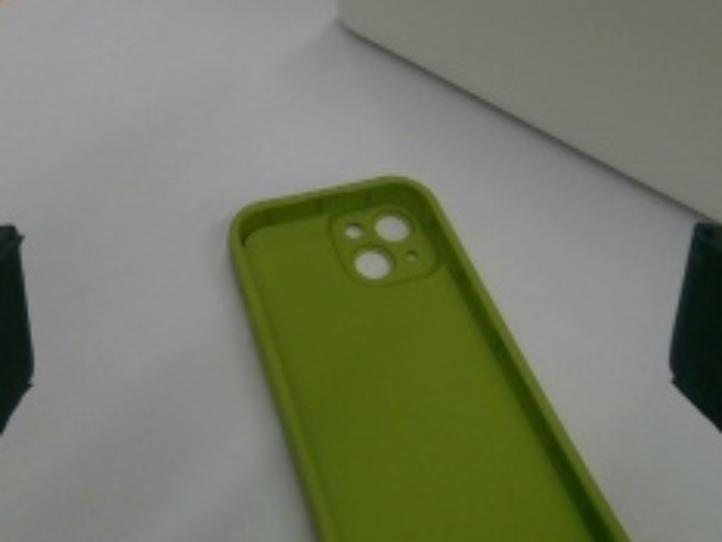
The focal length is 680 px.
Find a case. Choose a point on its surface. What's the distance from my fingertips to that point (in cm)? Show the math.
Where the fingertips would meet: at (337, 252), depth ≈ 11.4 cm
Case: at (413, 360), depth ≈ 21.2 cm
Forward = object depth − fingertip depth = 21.2 − 11.4 = 9.8 cm
Right of the fingertips ≈ 3.2 cm
Down from the fingertips ≈ 4.1 cm
Straight-line distance = √(forward² + right² + down²) = √(9.8² + 3.2² + 4.1²) = 11.1 cm
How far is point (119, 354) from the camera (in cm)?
21.2
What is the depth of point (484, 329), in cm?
21.6
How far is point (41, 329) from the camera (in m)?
0.216
